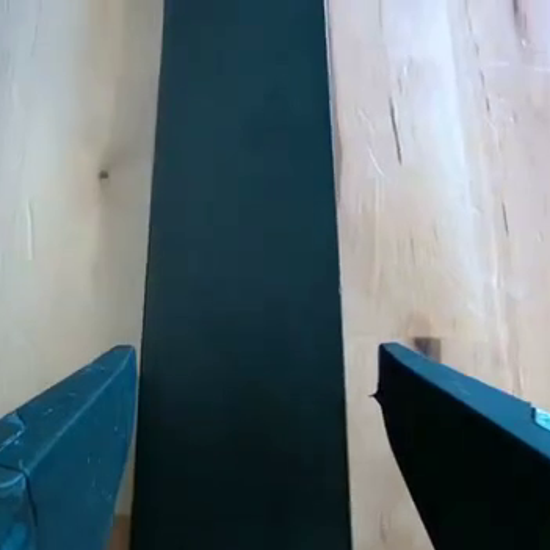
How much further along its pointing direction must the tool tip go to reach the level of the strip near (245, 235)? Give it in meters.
around 0.037 m
